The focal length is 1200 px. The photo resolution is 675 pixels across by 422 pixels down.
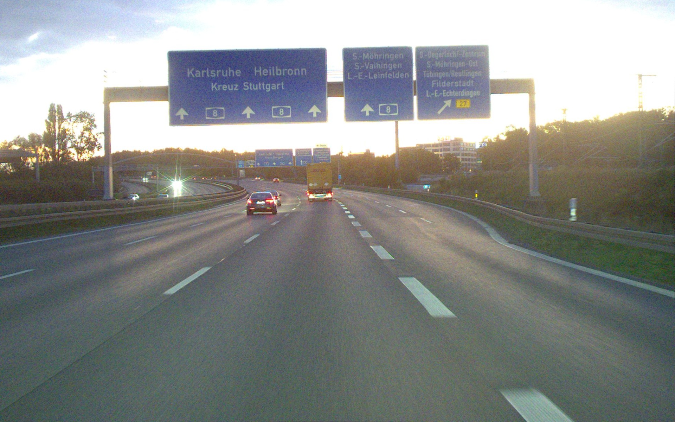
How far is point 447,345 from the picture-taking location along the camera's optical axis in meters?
12.0

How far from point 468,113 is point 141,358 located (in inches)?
2300

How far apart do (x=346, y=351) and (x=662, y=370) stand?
119 inches

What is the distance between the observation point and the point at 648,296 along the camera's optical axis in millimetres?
17549

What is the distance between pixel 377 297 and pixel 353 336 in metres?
4.66

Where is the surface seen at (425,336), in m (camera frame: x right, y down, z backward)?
(0.96, 1.37, -12.83)

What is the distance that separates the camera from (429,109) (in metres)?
68.5

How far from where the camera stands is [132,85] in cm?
6876

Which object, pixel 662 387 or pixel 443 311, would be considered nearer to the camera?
pixel 662 387

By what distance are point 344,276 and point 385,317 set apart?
22.1ft

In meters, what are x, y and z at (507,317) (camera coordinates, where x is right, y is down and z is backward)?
(2.12, 1.35, -14.77)

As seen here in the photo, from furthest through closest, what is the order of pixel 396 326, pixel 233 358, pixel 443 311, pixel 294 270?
pixel 294 270 → pixel 443 311 → pixel 396 326 → pixel 233 358

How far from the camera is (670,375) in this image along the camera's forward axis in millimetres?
10207

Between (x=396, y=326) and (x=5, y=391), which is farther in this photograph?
(x=396, y=326)

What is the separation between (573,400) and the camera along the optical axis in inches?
352

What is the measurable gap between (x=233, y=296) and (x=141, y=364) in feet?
23.9

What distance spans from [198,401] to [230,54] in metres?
60.5

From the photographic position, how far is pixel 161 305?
54.5 ft

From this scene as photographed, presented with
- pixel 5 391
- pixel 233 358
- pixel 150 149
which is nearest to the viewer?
pixel 5 391

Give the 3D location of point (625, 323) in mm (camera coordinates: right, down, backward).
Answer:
(3393, 1356, -14102)

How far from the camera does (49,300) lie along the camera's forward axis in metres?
17.3

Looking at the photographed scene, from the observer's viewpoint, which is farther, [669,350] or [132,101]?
[132,101]

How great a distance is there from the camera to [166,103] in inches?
2677
